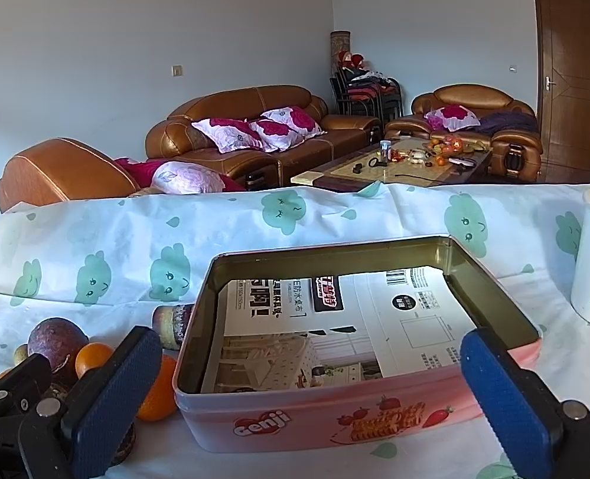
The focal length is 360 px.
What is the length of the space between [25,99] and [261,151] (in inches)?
66.49

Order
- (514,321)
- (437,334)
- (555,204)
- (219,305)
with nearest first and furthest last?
1. (514,321)
2. (437,334)
3. (219,305)
4. (555,204)

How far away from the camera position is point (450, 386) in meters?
0.159

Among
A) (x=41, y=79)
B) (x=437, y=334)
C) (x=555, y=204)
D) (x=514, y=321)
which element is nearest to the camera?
(x=514, y=321)

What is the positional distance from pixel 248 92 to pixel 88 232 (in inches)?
117.43

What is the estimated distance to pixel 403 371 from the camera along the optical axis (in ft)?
0.705

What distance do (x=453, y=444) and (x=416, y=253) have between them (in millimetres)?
172

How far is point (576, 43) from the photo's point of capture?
2.664 metres

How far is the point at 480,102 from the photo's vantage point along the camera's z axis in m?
3.265

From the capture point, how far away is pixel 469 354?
93mm

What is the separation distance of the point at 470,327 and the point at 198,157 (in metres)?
2.225

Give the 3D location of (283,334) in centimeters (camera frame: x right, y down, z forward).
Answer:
(-0.9, 7.0, 26.3)

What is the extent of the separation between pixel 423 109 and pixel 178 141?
2657 millimetres

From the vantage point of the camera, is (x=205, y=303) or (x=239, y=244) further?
(x=239, y=244)

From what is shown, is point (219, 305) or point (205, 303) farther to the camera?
point (219, 305)

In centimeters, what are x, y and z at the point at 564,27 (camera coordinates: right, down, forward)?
(298.6, -234.1, 266.5)

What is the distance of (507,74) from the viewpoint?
3284 mm

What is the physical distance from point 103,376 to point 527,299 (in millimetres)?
309

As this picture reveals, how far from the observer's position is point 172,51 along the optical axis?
2.528 metres

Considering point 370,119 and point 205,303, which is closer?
point 205,303

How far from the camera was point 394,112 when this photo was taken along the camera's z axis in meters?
3.998

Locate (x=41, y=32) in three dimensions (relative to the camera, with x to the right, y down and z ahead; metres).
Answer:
(-1.675, -1.322, 1.640)

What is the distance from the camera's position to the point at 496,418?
0.237 ft
